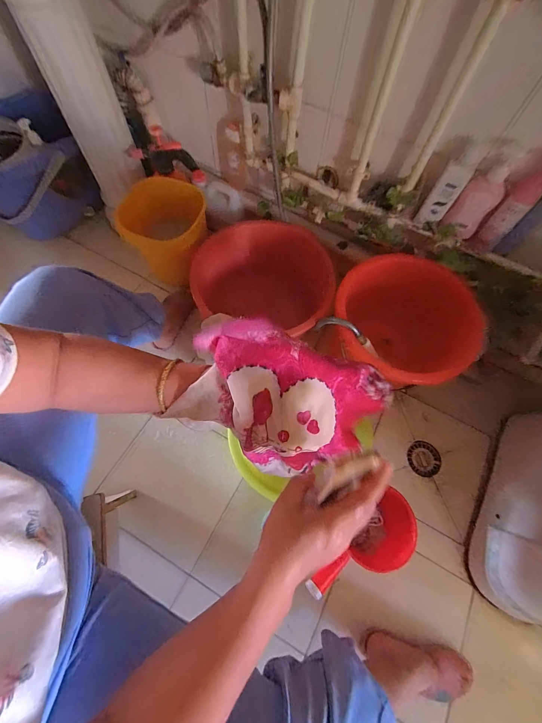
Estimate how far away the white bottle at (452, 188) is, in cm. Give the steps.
Opposite edges: (479, 143), (420, 226)
True span ≈ 21.3 cm
Span in the image = √((479 − 420)² + (226 − 143)²) = 102 px
Focal length ≈ 290 px
Distance = focal length × true span / span in the image = 290 × 21.3 / 102 = 60.6 cm
